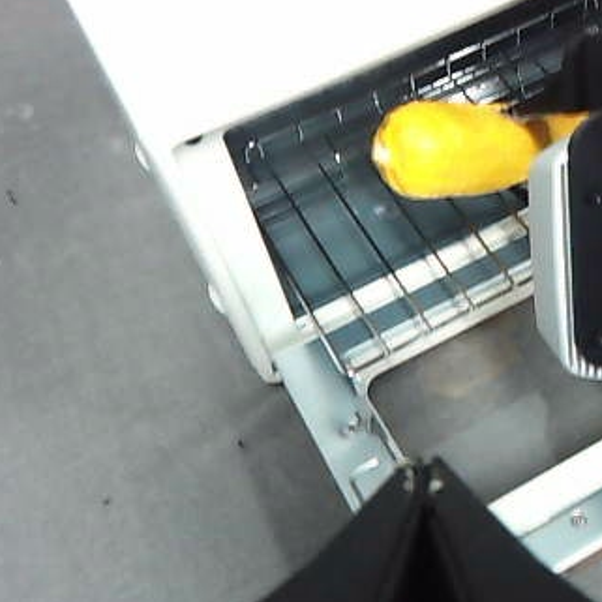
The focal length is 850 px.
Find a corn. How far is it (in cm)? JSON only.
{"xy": [456, 149], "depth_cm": 31.3}
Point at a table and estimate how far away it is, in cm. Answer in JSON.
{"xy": [36, 334], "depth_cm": 50.4}
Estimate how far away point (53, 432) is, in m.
0.467
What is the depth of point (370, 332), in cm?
43.9
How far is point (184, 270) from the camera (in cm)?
52.1
